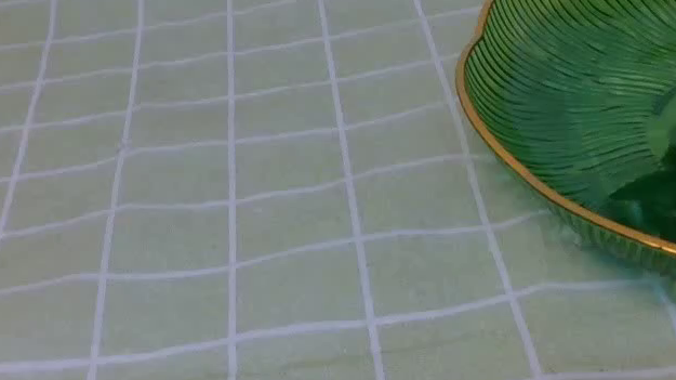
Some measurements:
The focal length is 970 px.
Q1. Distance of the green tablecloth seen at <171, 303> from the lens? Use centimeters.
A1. ~32.8 cm

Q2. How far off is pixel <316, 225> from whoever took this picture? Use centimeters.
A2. ~35.4 cm

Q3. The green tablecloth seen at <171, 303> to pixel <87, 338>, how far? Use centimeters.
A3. ~3.0 cm

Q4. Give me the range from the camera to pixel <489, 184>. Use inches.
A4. ~14.3 in

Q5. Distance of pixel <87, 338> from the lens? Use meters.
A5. ~0.318 m

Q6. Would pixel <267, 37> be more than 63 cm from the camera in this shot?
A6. No

